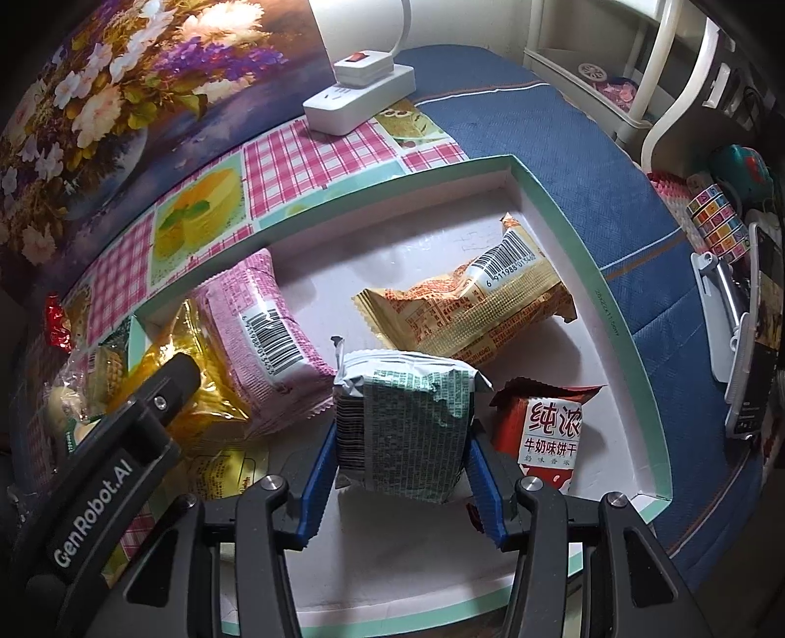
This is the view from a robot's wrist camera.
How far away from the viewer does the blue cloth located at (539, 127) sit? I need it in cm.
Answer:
20.3 cm from the camera.
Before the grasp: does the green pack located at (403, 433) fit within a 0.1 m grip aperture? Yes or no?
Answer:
Yes
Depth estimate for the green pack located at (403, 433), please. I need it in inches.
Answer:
4.2 in, roughly.
